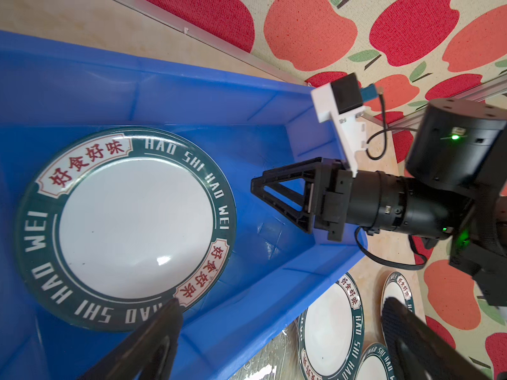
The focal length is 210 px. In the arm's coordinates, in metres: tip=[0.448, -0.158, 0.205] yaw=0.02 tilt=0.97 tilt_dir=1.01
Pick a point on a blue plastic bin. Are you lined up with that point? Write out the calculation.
Blue plastic bin: at (60, 91)
Going straight down, the gripper lands at: (175, 278)
Error right in the image ≈ -0.109 m
Error up in the image ≈ 0.131 m
Image right, in the arm's axes = (cos(yaw), sin(yaw)) = (cos(0.02), sin(0.02)) = (1.000, 0.020)
Image up, in the arm's axes = (-sin(yaw), cos(yaw)) = (-0.020, 1.000)
Move = error right × image right + error up × image up = -0.109 × (1.000, 0.020) + 0.131 × (-0.020, 1.000) = (-0.112, 0.129) m
Target = tip + move = (0.448, -0.158) + (-0.112, 0.129) = (0.336, -0.029) m
Distance to move = √((-0.112)² + 0.129²) = 0.171 m
Lined up (within 0.02 m)? 0.171 ≥ 0.02, so no
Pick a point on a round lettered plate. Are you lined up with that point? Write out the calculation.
Round lettered plate: at (125, 220)
Going straight down, the gripper lands at: (175, 278)
Error right in the image ≈ -0.052 m
Error up in the image ≈ 0.052 m
Image right, in the arm's axes = (cos(yaw), sin(yaw)) = (cos(0.02), sin(0.02)) = (1.000, 0.020)
Image up, in the arm's axes = (-sin(yaw), cos(yaw)) = (-0.020, 1.000)
Move = error right × image right + error up × image up = -0.052 × (1.000, 0.020) + 0.052 × (-0.020, 1.000) = (-0.053, 0.051) m
Target = tip + move = (0.448, -0.158) + (-0.053, 0.051) = (0.395, -0.107) m
Distance to move = √((-0.053)² + 0.051²) = 0.074 m
Lined up (within 0.02 m)? 0.074 ≥ 0.02, so no
